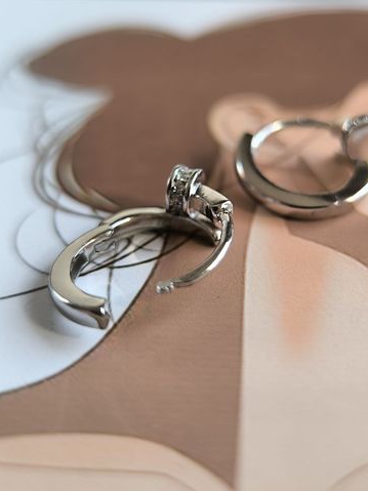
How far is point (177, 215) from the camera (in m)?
0.05
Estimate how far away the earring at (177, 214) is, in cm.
5.6
